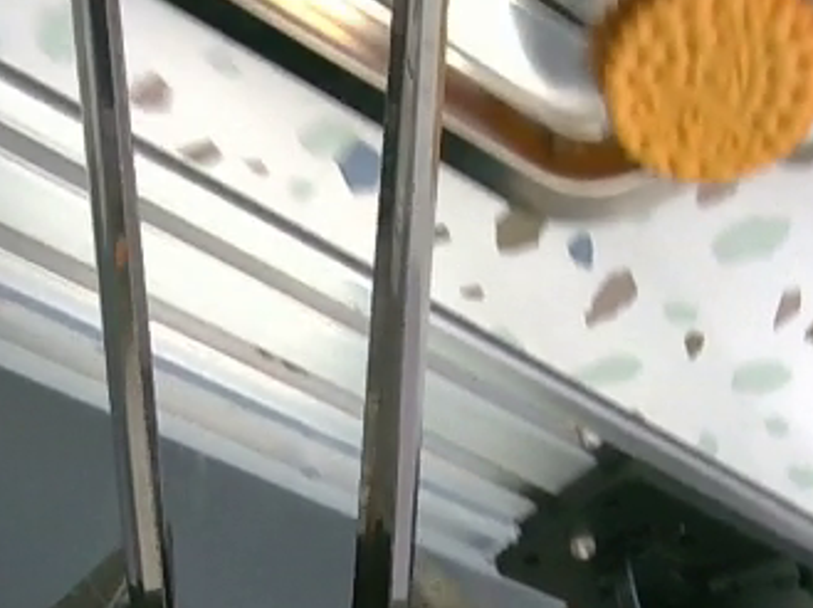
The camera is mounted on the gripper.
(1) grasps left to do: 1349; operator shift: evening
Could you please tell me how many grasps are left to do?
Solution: 1349 grasps
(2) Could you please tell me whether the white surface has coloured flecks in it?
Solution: Yes, the white surface has coloured flecks in it.
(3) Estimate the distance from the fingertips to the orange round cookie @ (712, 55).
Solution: 6.2 inches
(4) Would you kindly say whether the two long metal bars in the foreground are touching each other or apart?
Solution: The two long metal bars are apart, with a gap between them.
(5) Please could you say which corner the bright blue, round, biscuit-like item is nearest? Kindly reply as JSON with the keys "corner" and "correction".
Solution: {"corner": "top right", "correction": "The round, biscuit-like item is orange, not bright blue."}
